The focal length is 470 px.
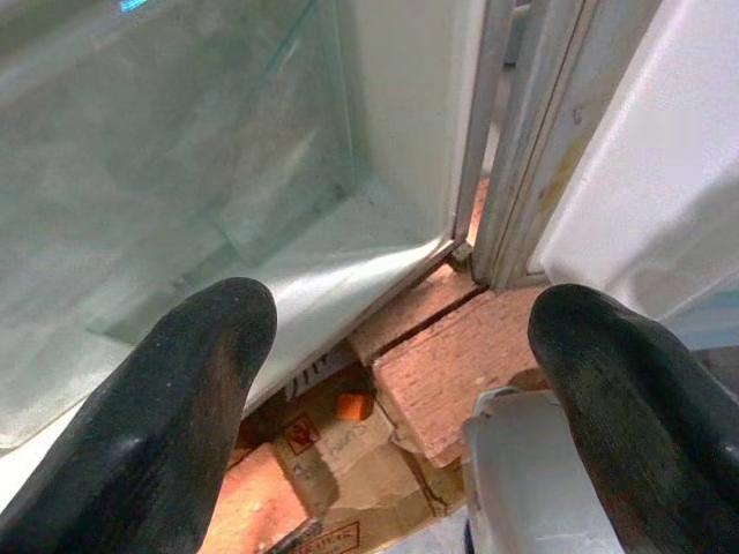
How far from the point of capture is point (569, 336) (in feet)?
0.285

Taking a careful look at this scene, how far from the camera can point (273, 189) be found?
1.140 feet

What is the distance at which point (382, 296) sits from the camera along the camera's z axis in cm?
37.1

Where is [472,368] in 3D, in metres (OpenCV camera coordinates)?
(0.083, 0.077, 0.392)

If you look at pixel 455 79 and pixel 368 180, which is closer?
pixel 455 79

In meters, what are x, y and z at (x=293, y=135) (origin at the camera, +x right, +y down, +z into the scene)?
(-0.054, -0.096, 0.319)

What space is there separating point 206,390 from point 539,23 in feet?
0.615

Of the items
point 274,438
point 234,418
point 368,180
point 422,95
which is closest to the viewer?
point 234,418

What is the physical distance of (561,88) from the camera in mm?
204

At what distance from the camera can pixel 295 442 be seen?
54.5 centimetres

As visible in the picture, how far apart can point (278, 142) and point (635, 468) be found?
0.291m

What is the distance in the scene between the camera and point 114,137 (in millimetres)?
232

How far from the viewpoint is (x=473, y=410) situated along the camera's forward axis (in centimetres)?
36.3

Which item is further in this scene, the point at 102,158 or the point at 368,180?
the point at 368,180

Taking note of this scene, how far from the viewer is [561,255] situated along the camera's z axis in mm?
331

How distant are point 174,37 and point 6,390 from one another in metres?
0.262

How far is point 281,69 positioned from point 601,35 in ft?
0.559

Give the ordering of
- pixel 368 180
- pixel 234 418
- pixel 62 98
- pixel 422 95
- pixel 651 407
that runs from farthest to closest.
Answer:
pixel 368 180 → pixel 422 95 → pixel 62 98 → pixel 234 418 → pixel 651 407

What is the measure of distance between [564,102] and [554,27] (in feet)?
0.129

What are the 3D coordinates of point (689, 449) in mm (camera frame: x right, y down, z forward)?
(39, 21, 58)

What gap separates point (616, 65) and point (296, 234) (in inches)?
10.27

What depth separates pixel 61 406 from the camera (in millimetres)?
348

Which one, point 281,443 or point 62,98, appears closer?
point 62,98
